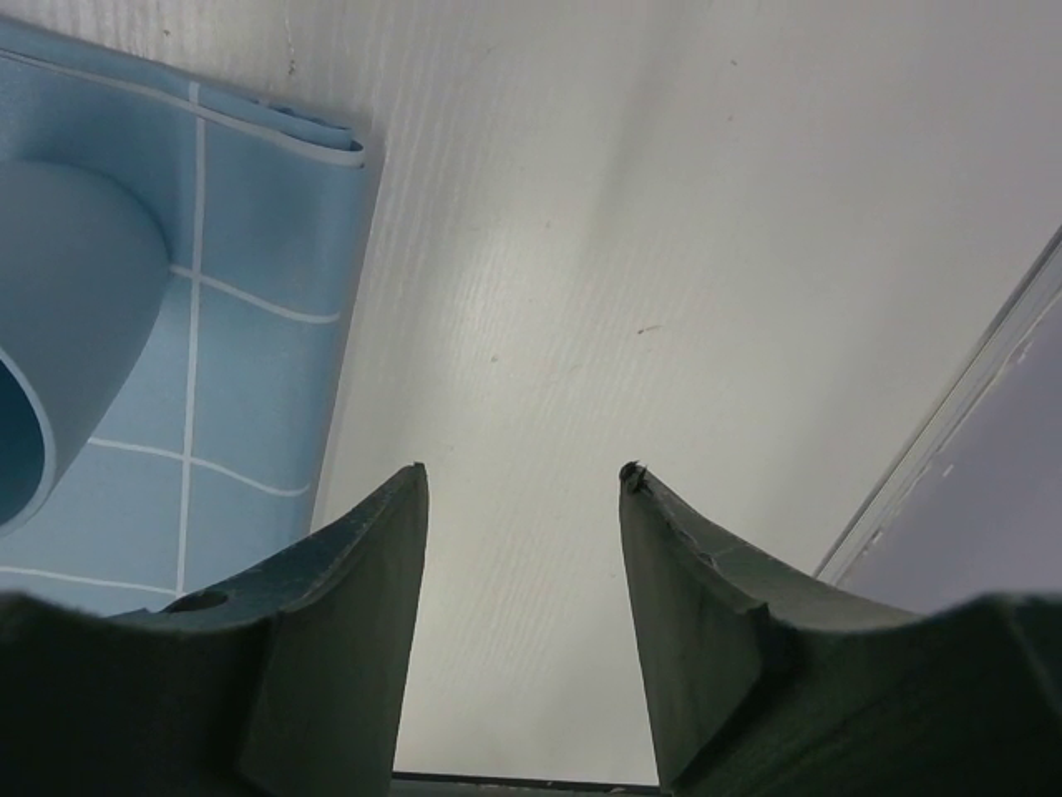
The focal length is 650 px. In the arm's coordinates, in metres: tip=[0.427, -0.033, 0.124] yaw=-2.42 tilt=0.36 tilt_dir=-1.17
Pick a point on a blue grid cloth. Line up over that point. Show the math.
Blue grid cloth: at (193, 482)
Going straight down, the gripper lands at: (489, 293)
Gap right in the picture ≈ -0.127 m
Gap up in the picture ≈ -0.079 m
Picture right, in the arm's axes = (cos(yaw), sin(yaw)) = (cos(-2.42), sin(-2.42)) = (-0.751, -0.661)
Picture up, in the arm's axes = (-sin(yaw), cos(yaw)) = (0.661, -0.751)
Move = gap right * picture right + gap up * picture up = -0.127 * (-0.751, -0.661) + (-0.079) * (0.661, -0.751) = (0.043, 0.143) m
Target = tip + move = (0.427, -0.033) + (0.043, 0.143) = (0.470, 0.110) m
Distance to move = sqrt(0.043^2 + 0.143^2) = 0.149 m
Already lined up (within 0.02 m)? 0.149 >= 0.02, so no
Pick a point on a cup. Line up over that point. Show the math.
Cup: at (83, 249)
Going straight down, the gripper lands at: (489, 293)
Gap right in the picture ≈ -0.107 m
Gap up in the picture ≈ 0.039 m
Picture right, in the arm's axes = (cos(yaw), sin(yaw)) = (cos(-2.42), sin(-2.42)) = (-0.751, -0.661)
Picture up, in the arm's axes = (-sin(yaw), cos(yaw)) = (0.661, -0.751)
Move = gap right * picture right + gap up * picture up = -0.107 * (-0.751, -0.661) + 0.039 * (0.661, -0.751) = (0.106, 0.041) m
Target = tip + move = (0.427, -0.033) + (0.106, 0.041) = (0.533, 0.008) m
Distance to move = sqrt(0.106^2 + 0.041^2) = 0.114 m
Already lined up (within 0.02 m)? 0.114 >= 0.02, so no
